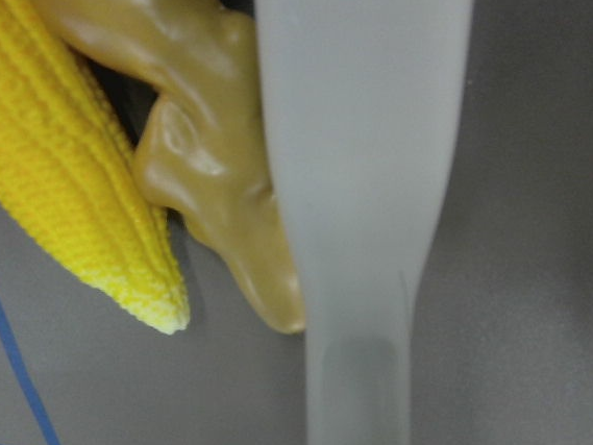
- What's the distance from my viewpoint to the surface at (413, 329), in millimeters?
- 171 millimeters.
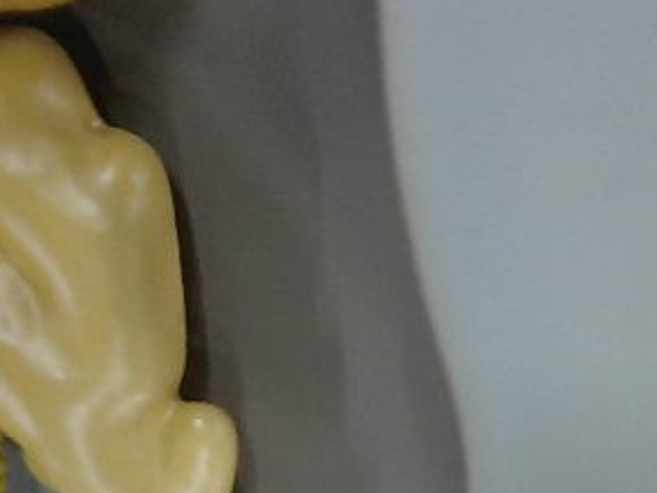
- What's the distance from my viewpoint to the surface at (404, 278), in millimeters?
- 193 millimeters.
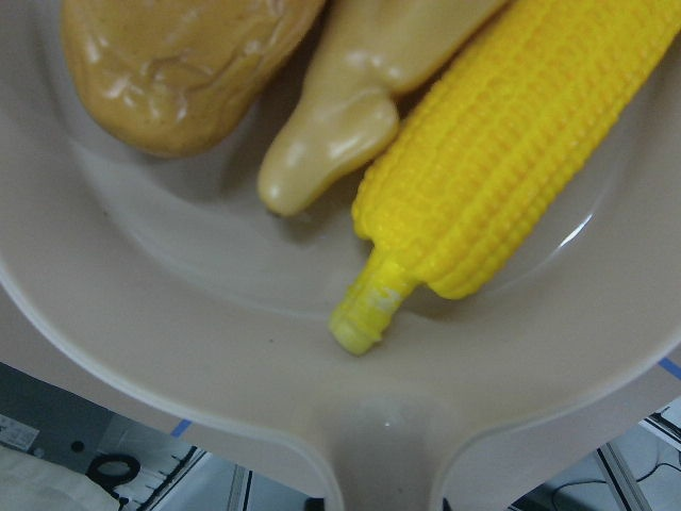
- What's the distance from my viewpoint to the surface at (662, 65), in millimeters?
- 176 millimeters.
